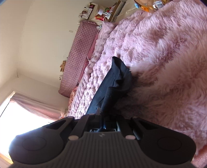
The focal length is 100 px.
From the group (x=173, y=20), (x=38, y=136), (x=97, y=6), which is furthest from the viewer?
(x=97, y=6)

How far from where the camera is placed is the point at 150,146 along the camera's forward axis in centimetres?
4.4

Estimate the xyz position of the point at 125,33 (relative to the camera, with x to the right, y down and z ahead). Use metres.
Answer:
(0.089, -0.209, 0.336)

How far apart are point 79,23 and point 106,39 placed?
1659mm

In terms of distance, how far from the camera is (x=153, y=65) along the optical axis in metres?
0.156

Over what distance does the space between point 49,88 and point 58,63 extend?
30.25 inches

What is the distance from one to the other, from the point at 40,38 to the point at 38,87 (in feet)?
4.464

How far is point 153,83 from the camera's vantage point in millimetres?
152

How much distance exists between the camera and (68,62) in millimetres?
2167

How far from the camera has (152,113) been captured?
0.137 m

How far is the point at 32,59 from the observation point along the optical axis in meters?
2.180

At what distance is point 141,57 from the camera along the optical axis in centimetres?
20.1

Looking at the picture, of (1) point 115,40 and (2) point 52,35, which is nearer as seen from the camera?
(1) point 115,40

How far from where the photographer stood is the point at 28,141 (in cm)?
4.3

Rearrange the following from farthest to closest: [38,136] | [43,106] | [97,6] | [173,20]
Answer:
[43,106] → [97,6] → [173,20] → [38,136]

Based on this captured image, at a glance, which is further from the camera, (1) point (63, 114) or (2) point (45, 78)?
(2) point (45, 78)

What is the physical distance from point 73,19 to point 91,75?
1845 millimetres

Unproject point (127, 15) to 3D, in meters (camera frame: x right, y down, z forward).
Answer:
(0.216, -0.615, 0.651)

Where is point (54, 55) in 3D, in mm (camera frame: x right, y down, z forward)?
(-1254, -832, 2247)

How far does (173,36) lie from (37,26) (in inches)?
112.65

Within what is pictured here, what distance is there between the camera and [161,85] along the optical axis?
129 millimetres

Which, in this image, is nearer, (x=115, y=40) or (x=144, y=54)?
(x=144, y=54)

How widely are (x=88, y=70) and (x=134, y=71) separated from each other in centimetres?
79.2
